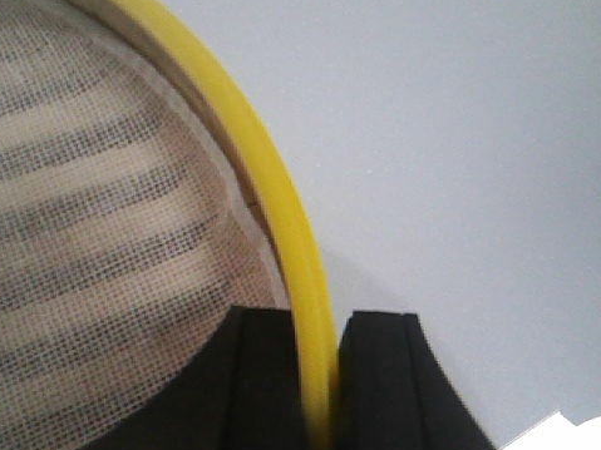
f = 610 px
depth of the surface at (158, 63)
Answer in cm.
approximately 14.1 cm

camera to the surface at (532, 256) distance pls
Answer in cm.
approximately 23.0 cm

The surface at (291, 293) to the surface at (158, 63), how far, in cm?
approximately 6.6 cm

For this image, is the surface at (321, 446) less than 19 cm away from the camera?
yes

